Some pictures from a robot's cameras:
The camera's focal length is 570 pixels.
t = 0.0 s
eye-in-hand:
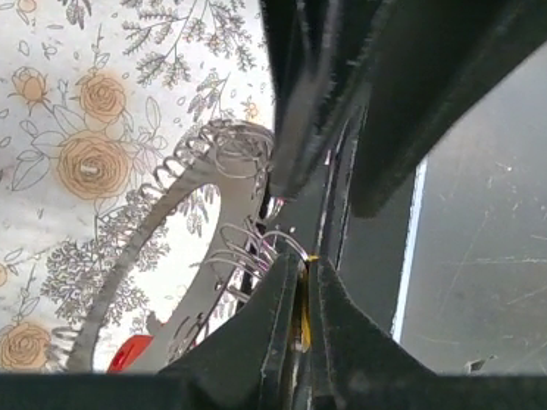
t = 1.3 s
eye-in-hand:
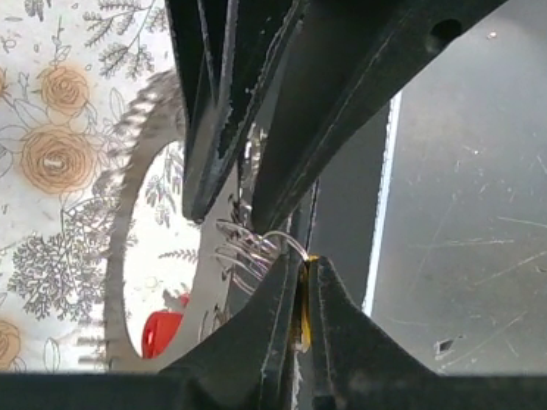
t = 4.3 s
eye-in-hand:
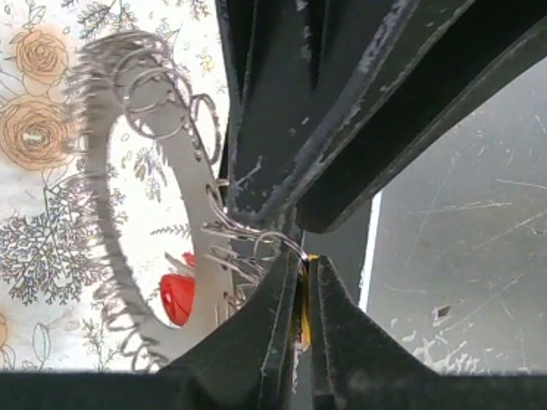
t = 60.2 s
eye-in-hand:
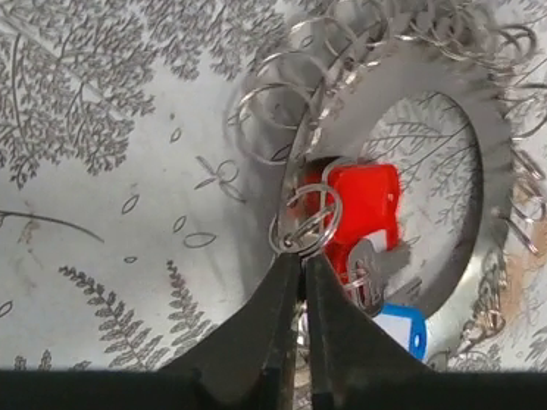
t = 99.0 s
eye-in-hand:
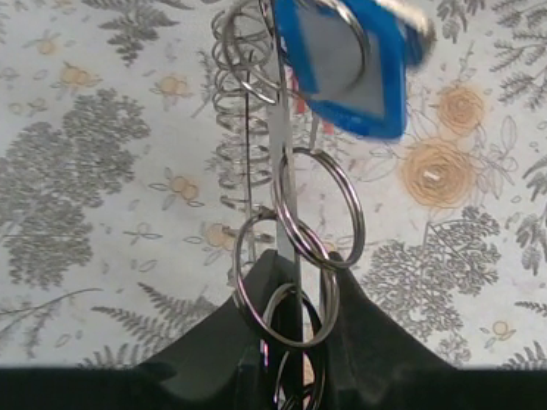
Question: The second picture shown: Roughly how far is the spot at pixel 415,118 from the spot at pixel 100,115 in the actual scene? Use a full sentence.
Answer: The vector from the spot at pixel 415,118 to the spot at pixel 100,115 has a length of 25.9 cm.

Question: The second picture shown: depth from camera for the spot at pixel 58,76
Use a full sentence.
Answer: The estimated depth of the spot at pixel 58,76 from the camera is 34.1 cm.

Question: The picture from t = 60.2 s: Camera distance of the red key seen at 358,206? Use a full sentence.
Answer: The red key seen at 358,206 lies at roughly 17.7 cm from the camera.

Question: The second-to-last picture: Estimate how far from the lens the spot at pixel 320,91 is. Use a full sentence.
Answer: The spot at pixel 320,91 is at a depth of 17.5 cm.

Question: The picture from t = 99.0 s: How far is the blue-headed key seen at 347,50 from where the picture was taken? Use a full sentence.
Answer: The z-distance from the camera to the blue-headed key seen at 347,50 is 9.6 cm.

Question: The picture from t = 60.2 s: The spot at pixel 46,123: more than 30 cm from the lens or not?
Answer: nope

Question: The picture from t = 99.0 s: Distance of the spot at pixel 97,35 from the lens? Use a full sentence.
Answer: Measured from the camera, the spot at pixel 97,35 is 35.0 cm away.

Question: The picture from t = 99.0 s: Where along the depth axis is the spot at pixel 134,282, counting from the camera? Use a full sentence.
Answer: The range from the camera to the spot at pixel 134,282 is 32.0 cm.

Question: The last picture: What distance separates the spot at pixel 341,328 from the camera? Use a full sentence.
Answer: Along the camera's viewing axis, the spot at pixel 341,328 is 9.4 cm out.

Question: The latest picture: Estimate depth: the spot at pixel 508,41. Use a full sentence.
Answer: Relative to the camera, the spot at pixel 508,41 sits at a depth of 33.2 cm.

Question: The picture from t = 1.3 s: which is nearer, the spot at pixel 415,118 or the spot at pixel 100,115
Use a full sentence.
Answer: Out of the spot at pixel 415,118 and the spot at pixel 100,115, closest to the camera is the spot at pixel 100,115.

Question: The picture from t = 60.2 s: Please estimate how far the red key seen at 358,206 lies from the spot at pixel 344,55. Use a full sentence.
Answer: The spot at pixel 344,55 lies at a distance from the red key seen at 358,206 of about 4.7 cm.

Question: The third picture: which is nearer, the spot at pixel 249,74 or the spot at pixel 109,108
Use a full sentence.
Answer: Looking at the spot at pixel 249,74 and the spot at pixel 109,108, what sits nearer the lens is the spot at pixel 249,74.

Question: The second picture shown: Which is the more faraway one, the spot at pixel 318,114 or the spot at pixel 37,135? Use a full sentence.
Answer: Comparing how far the spot at pixel 318,114 and the spot at pixel 37,135 are from the camera, the farther is the spot at pixel 37,135.

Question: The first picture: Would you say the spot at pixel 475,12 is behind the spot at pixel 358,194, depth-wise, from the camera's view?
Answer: nope

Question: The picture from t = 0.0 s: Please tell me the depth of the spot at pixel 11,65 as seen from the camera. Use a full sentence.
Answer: The z-distance from the camera to the spot at pixel 11,65 is 32.3 cm.

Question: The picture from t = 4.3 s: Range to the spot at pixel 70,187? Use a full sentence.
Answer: The distance from the camera to the spot at pixel 70,187 is 32.0 cm.

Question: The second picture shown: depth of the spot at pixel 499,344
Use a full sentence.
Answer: The distance from the camera to the spot at pixel 499,344 is 51.1 cm.

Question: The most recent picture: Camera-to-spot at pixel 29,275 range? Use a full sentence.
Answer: Along the camera's viewing axis, the spot at pixel 29,275 is 32.5 cm out.

